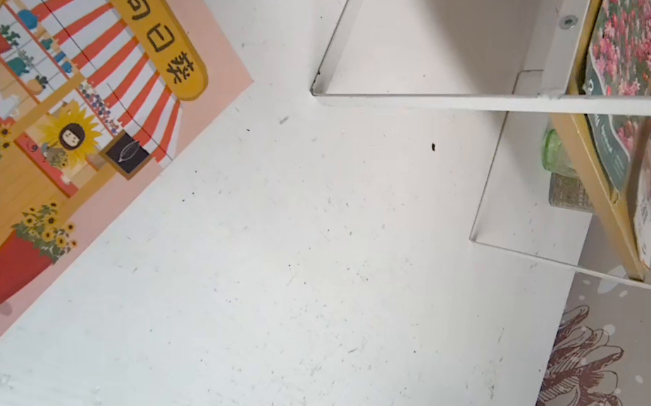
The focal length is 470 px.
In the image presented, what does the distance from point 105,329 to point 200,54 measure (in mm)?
138

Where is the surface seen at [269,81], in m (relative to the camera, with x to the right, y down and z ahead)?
(-0.034, -0.071, 0.290)

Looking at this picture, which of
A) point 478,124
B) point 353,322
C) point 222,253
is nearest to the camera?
point 222,253

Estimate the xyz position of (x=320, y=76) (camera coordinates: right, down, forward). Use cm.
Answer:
(-0.3, -8.1, 31.9)

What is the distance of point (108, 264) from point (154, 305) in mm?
34

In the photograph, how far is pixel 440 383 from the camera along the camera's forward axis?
51.1 cm

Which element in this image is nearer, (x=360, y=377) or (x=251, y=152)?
(x=251, y=152)

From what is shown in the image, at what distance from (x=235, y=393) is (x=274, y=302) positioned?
56 mm

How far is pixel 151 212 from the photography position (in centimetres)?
24.7

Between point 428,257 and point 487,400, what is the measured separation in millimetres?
261

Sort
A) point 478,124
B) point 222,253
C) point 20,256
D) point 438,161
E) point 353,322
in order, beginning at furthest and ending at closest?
point 478,124, point 438,161, point 353,322, point 222,253, point 20,256

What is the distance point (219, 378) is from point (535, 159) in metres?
0.50

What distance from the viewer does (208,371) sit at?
29.0 cm

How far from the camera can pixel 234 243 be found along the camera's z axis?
28.9 cm

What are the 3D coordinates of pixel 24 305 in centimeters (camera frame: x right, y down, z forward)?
(-12.7, 4.0, 20.9)

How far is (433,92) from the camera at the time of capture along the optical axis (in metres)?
0.43

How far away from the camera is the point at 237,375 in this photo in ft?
1.01

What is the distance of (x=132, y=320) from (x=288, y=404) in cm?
14.1

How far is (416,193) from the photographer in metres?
0.43

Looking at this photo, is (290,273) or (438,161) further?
(438,161)

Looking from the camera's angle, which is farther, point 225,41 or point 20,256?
point 225,41

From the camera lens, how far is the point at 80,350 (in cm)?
23.4

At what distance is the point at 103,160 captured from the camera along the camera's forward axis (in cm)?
22.6
